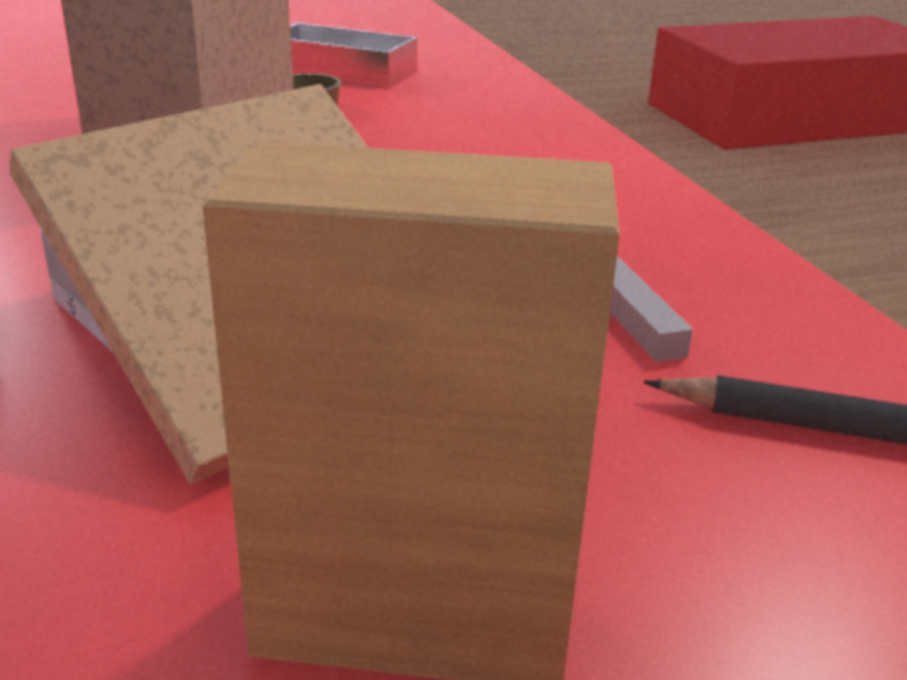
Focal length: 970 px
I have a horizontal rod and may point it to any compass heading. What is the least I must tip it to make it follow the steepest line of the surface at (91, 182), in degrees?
31°.
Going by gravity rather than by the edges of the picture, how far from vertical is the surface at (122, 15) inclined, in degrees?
0°.
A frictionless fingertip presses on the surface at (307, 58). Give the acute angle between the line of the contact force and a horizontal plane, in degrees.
0°.
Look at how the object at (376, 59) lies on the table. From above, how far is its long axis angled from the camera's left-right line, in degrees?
22°.
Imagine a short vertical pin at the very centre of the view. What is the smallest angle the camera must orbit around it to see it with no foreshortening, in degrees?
31°.
